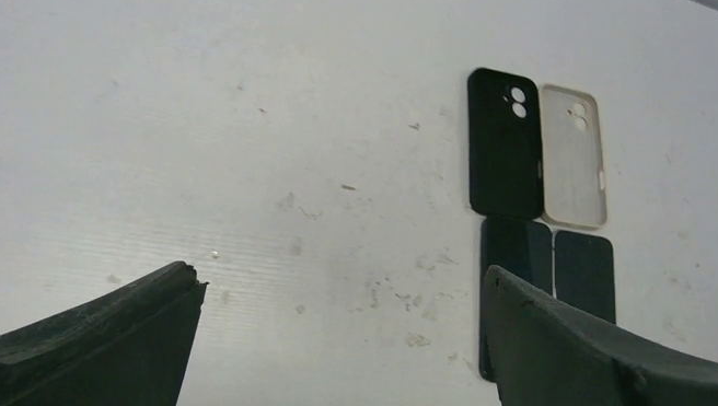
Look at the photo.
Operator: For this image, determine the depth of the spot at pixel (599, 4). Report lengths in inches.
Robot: Looks like 22.5 inches.
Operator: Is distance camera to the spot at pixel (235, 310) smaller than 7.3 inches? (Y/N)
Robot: N
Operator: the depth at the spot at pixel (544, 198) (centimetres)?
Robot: Approximately 45.9 centimetres.
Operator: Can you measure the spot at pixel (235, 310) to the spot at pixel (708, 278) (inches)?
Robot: Estimated: 19.5 inches.
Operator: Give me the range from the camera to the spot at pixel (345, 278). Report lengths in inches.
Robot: Maybe 15.1 inches.
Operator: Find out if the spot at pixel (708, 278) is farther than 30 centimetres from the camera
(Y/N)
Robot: Y
